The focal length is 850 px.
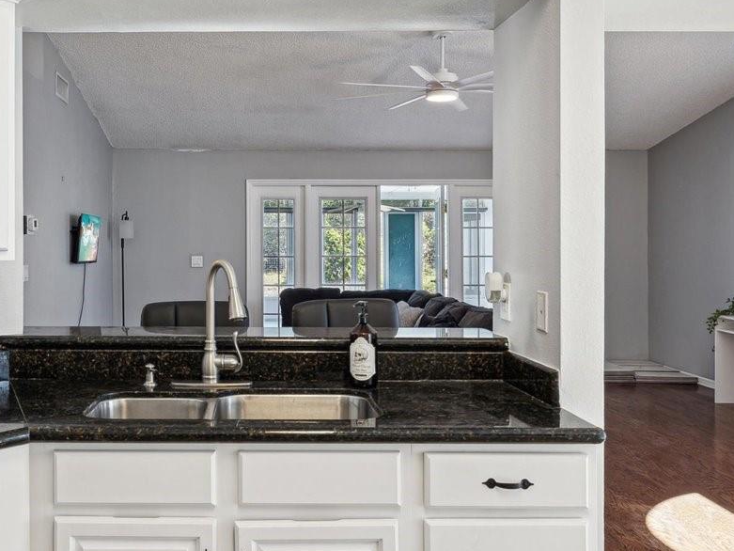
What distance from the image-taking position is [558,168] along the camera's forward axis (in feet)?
8.05

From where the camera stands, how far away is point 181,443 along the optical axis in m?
2.01

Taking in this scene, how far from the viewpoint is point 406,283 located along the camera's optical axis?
9.83 m

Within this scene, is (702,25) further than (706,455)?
No

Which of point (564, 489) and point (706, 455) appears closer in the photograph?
point (564, 489)

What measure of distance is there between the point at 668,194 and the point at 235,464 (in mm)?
8116

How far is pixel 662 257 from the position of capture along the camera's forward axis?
31.1ft

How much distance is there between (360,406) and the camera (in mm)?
2538

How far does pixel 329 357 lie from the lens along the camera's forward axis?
109 inches

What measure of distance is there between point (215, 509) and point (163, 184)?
7.62 meters

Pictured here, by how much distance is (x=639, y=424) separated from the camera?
21.8ft

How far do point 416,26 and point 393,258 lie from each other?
6915mm

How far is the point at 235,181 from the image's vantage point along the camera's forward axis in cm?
943

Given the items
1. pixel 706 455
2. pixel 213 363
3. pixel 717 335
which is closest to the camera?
pixel 213 363

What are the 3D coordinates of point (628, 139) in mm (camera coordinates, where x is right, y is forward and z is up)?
(2608, 9280, 1403)

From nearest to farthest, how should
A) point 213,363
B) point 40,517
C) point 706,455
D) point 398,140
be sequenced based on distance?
1. point 40,517
2. point 213,363
3. point 706,455
4. point 398,140

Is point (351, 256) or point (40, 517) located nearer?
point (40, 517)

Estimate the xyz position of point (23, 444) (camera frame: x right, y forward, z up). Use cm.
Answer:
(-82, 194, -41)

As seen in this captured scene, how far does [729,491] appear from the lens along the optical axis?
490 centimetres

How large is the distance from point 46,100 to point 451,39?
2.91m

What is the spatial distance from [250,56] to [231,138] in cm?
230

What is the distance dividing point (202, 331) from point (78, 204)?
14.5 feet

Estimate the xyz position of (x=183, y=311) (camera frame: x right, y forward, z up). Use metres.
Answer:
(-1.13, 5.12, -0.22)
